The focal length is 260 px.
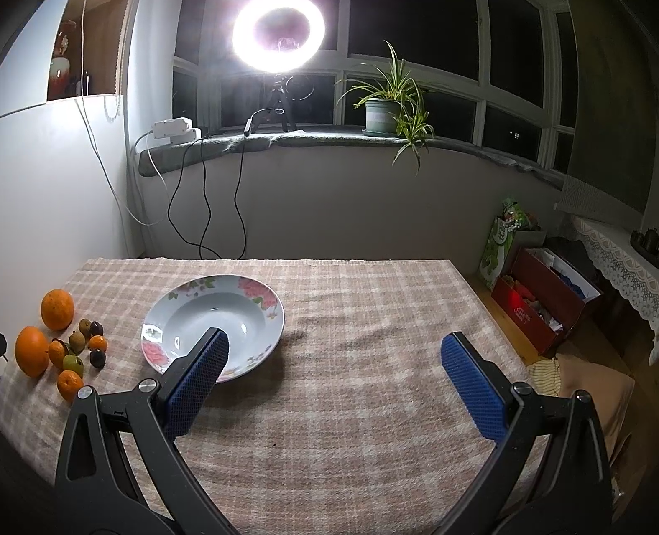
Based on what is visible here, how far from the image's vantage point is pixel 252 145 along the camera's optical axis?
0.575m

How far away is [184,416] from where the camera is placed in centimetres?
6.5

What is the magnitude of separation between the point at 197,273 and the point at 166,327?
0.482 ft

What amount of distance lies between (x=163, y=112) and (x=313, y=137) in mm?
625

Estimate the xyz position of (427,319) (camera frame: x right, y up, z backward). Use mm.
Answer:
(132, -71, -325)

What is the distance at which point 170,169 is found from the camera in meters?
0.572

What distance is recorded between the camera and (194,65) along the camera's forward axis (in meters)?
0.802

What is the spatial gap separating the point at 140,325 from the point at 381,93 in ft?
2.432

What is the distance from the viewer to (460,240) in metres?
0.773

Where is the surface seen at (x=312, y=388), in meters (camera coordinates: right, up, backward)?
(-0.017, -0.121, -0.236)

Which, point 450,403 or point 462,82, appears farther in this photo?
point 462,82

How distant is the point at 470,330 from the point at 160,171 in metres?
0.796

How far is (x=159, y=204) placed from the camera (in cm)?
62.4

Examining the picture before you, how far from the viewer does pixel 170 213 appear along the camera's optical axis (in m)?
0.636

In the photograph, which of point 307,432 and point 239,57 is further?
point 239,57

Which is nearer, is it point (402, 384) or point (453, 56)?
point (402, 384)

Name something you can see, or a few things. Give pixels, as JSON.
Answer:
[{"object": "fruits", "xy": [60, 342]}]

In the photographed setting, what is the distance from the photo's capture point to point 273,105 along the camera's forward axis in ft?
2.092
